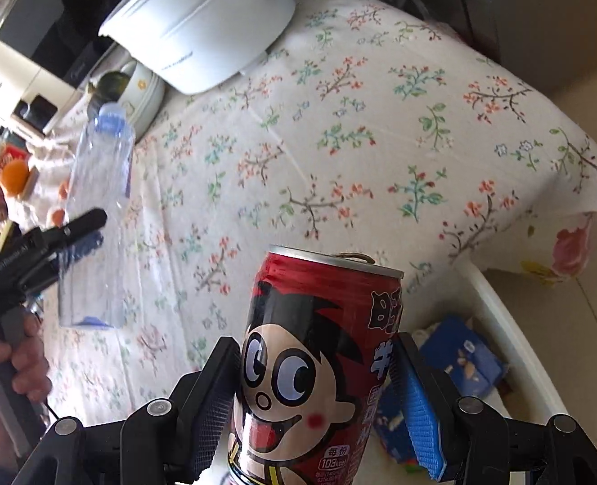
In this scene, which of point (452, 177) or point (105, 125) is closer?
point (452, 177)

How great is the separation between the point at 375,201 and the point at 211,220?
0.539ft

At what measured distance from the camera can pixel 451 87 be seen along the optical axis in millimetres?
226

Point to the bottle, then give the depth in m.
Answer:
[100,173], 0.251 m

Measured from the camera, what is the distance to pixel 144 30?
297 millimetres

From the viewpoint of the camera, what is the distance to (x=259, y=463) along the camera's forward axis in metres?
0.076

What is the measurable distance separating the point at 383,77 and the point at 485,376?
0.306m

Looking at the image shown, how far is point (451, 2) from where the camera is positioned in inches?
14.41

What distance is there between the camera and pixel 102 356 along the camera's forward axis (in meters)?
0.359

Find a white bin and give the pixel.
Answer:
(512,353)

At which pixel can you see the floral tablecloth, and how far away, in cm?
(359, 128), 25.9 cm

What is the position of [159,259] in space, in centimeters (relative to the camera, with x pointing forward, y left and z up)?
(34.2, 15.1, -1.7)

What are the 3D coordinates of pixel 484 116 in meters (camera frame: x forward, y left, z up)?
(0.202, -0.132, 0.092)

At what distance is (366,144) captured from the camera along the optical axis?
0.250 m

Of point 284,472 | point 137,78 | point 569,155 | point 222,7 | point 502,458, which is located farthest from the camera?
point 137,78

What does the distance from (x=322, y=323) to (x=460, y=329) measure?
0.982ft

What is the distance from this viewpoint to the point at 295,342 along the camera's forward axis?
0.257 feet

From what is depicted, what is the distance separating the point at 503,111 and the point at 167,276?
0.336 m

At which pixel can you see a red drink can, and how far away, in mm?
(309,375), 76 mm

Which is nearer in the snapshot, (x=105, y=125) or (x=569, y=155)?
(x=569, y=155)

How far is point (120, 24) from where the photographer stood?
0.283m
